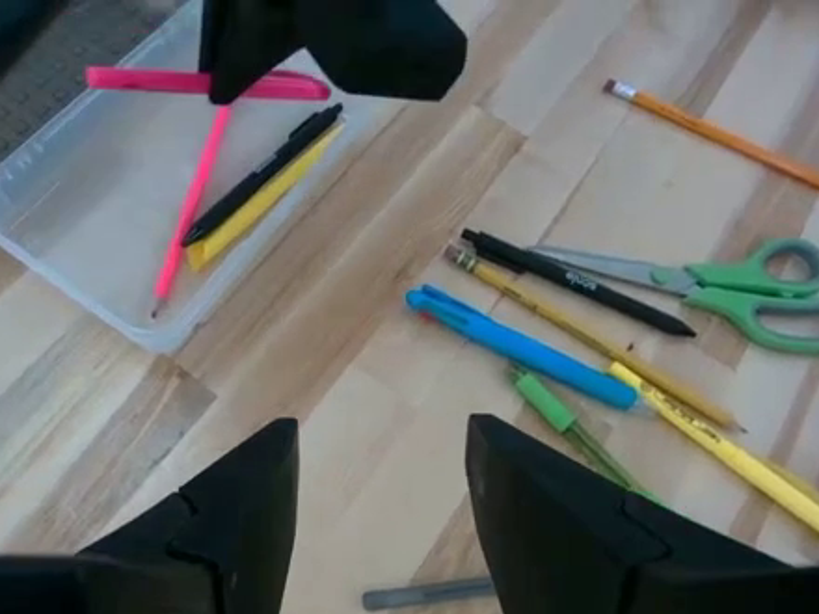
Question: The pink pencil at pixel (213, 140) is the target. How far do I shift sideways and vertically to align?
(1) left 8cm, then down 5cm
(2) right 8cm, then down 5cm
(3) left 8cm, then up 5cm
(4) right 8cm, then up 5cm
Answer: (3)

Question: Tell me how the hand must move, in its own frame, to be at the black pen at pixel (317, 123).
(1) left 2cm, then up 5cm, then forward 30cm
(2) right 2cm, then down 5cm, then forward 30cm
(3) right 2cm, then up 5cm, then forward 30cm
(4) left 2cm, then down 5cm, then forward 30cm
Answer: (1)

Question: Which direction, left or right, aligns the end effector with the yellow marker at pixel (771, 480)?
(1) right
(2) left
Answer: (1)

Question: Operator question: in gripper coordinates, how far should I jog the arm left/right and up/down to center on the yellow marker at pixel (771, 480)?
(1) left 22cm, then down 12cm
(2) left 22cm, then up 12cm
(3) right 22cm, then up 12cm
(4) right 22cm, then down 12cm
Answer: (4)

